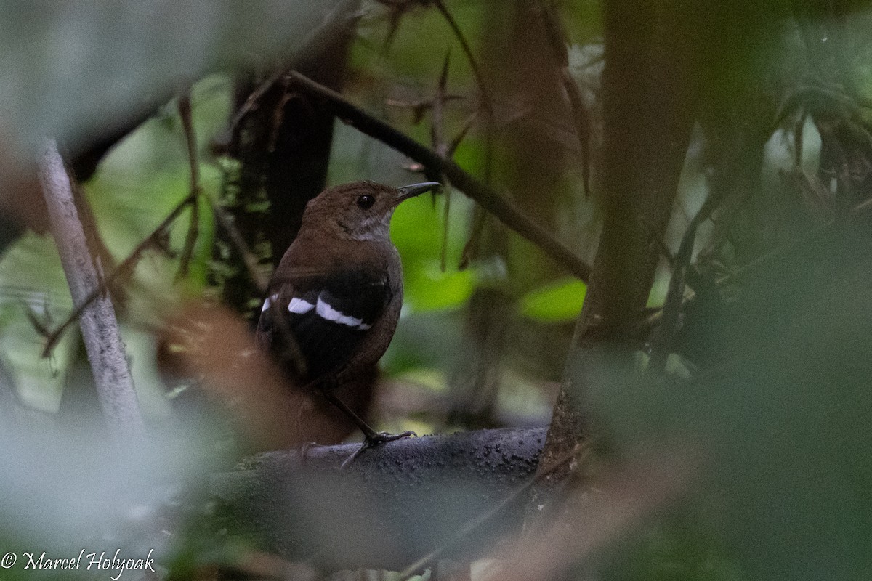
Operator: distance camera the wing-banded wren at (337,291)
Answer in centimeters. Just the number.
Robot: 54.2
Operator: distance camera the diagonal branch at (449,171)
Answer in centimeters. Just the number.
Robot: 53.8
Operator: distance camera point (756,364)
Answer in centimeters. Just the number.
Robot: 29.1
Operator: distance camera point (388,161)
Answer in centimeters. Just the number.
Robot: 63.4
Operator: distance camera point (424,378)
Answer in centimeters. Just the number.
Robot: 55.1
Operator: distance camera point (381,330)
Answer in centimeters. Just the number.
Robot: 53.5
